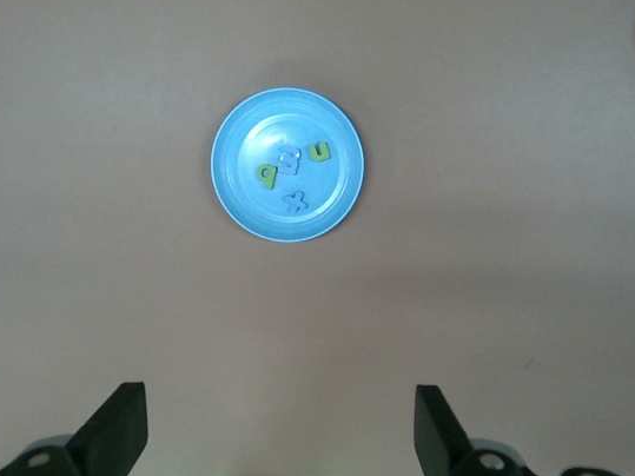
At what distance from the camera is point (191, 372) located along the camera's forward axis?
677mm

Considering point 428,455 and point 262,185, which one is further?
point 262,185

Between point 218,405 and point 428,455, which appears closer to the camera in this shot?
point 428,455

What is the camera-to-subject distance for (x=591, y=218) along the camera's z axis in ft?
2.069

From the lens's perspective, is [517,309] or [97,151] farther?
[517,309]

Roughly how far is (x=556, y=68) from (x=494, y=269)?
0.275 meters

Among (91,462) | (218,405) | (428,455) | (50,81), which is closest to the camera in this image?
(91,462)

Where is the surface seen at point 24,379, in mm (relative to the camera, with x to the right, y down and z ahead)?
(-447, 216, 680)

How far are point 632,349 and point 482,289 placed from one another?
0.242 metres

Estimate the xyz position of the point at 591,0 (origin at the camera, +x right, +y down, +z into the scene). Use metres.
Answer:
(0.345, -0.299, 0.576)

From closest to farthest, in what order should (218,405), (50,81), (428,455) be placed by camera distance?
1. (428,455)
2. (50,81)
3. (218,405)

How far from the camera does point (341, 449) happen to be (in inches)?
27.57

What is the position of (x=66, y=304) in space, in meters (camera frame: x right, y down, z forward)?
(-0.367, 0.097, 0.657)

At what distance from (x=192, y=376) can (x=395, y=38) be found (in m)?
0.553

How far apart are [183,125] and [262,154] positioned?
11.3cm

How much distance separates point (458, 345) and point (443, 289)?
0.090 m

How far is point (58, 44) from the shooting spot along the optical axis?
1.925ft

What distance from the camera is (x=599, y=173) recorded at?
618 millimetres

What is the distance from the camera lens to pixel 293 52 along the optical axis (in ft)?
1.930

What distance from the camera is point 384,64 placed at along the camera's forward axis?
1.939 feet

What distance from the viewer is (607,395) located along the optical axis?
0.681 metres

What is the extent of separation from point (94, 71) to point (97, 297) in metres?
0.314

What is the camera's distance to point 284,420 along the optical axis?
692 millimetres
